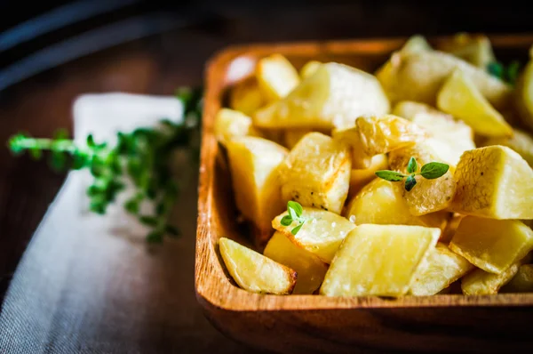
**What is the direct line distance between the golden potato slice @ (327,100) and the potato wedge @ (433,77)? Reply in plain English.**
It comes to 51 millimeters.

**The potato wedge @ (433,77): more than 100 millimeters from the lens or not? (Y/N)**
Y.

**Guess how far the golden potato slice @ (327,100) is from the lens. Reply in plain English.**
Somewhere near 316 millimeters.

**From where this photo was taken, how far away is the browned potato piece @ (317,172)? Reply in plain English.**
Around 289 millimeters.

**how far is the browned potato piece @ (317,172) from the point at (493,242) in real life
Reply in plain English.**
I get 63 millimeters.

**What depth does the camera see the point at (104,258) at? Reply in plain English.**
Maybe 355 millimeters.

